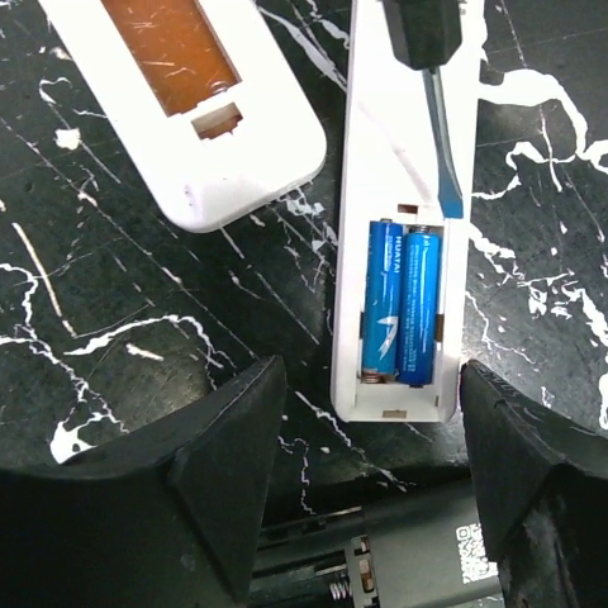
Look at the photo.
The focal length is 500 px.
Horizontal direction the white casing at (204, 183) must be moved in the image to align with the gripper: right.
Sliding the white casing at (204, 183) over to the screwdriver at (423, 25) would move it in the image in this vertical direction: up.
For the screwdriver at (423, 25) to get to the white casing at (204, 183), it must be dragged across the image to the left.
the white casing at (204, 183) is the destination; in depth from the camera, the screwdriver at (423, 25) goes farther
